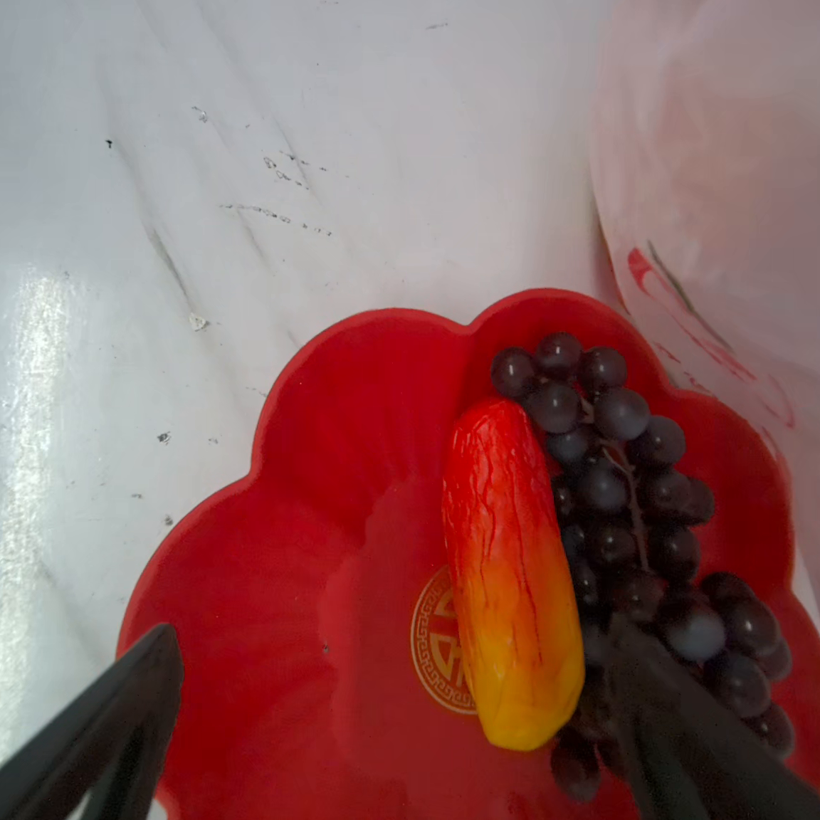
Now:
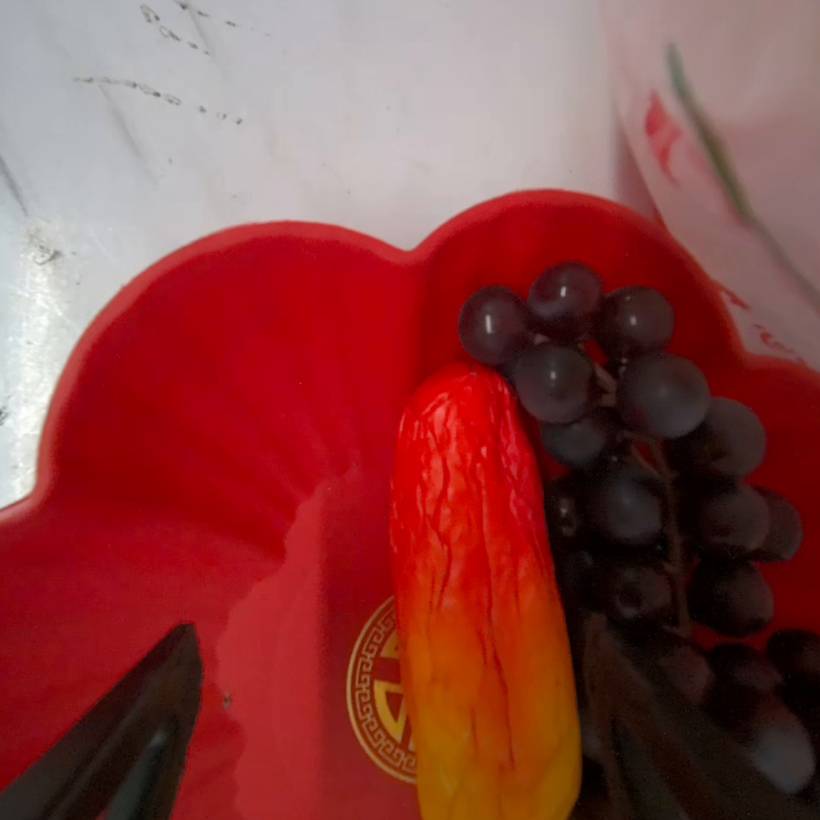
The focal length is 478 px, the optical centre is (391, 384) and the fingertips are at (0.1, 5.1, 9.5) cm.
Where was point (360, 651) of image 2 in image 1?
[420, 610]
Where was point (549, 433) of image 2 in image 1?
[552, 441]
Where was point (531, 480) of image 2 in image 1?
[543, 471]
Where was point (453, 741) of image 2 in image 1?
[500, 646]
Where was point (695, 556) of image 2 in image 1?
[649, 525]
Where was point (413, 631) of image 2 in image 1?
[470, 575]
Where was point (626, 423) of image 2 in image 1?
[601, 433]
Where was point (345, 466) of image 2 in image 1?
[406, 474]
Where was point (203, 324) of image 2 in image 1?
[340, 372]
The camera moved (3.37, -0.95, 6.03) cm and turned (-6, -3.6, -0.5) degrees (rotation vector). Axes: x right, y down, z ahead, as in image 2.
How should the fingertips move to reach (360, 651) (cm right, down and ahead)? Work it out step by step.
In image 1: (420, 610)
Lens distortion: small
Without the rotation = (420, 610) rotated by (6, 3.6, 0.5) degrees = (447, 553)
Disparity in y = 553 - 651 = -98 px
Pixels from centre = 553 - 384 = 169 px
Depth = (focal length × move down - pixels from centre × move ahead) / disparity = (478 × (-0.95) - 169 × 6.03) / (-98) = (-454.1 - 1019.07) / (-98) = -1473.17 / (-98) = 15.0 cm
Right of the camera ≈ -1.0 cm
Down from the camera ≈ 7.8 cm
Offset = (right, down, depth) - fingertips = (-1.0, 7.8, 15.0) - (0.1, 5.1, 9.5) = (-1.1, 2.7, 5.5) cm
Between the fingers? no
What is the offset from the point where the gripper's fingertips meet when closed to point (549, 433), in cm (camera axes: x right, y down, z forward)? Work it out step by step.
In image 1: (552, 441)
Lens distortion: small
Without the rotation = (552, 441) rotated by (6, 3.6, 0.5) degrees = (585, 393)
Disparity in y = 393 - 433 = -40 px
Pixels from centre = 393 - 384 = 9 px
Depth = (focal length × move down - pixels from centre × move ahead) / disparity = (478 × (-0.95) - 9 × 6.03) / (-40) = (-454.1 - 54.27) / (-40) = -508.37 / (-40) = 12.7 cm
Right of the camera = (x - centre x) × depth / focal length = (549 - 391) × 12.7 / 478 = 4.2 cm
Down from the camera = (y - centre y) × depth / focal length = (433 - 384) × 12.7 / 478 = 1.3 cm
Offset = (right, down, depth) - fingertips = (4.2, 1.3, 12.7) - (0.1, 5.1, 9.5) = (4.1, -3.8, 3.2) cm
Between the fingers? no
